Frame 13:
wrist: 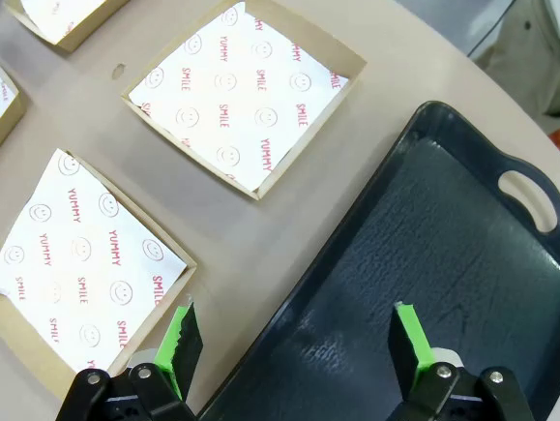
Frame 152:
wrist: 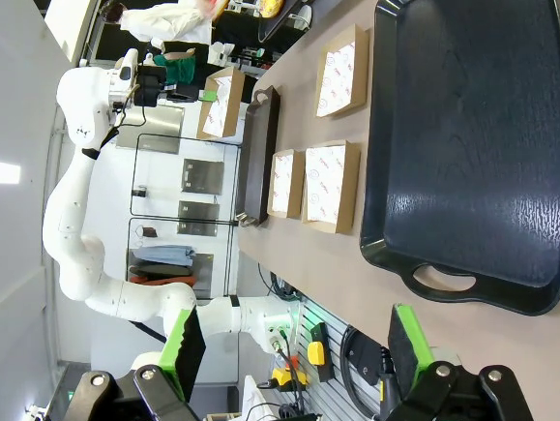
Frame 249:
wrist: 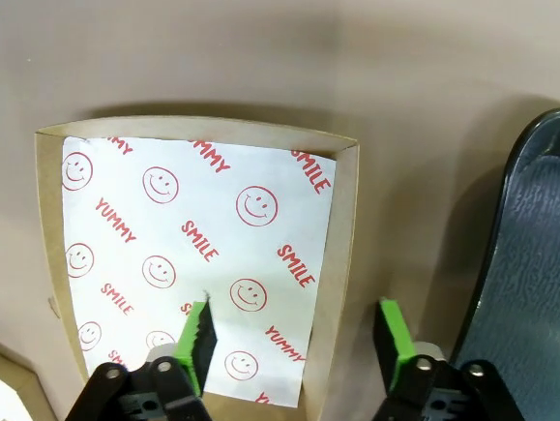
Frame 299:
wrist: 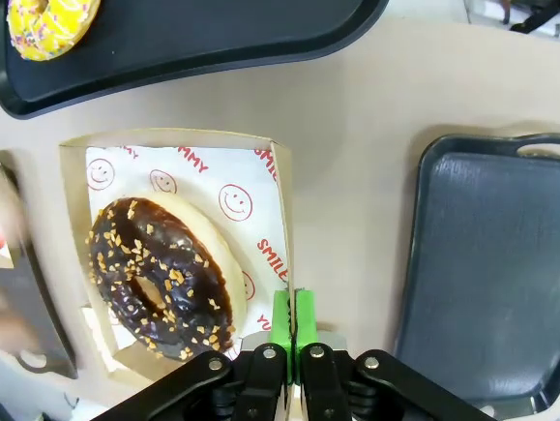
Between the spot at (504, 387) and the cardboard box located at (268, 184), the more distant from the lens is the spot at (504, 387).
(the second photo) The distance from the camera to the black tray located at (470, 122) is 31 centimeters.
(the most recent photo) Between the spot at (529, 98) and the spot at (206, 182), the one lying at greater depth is the spot at (529, 98).
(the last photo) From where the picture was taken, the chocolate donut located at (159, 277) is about 15 centimeters away.
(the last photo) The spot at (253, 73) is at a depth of 28 centimeters.
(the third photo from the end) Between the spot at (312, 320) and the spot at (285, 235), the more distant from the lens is the spot at (312, 320).
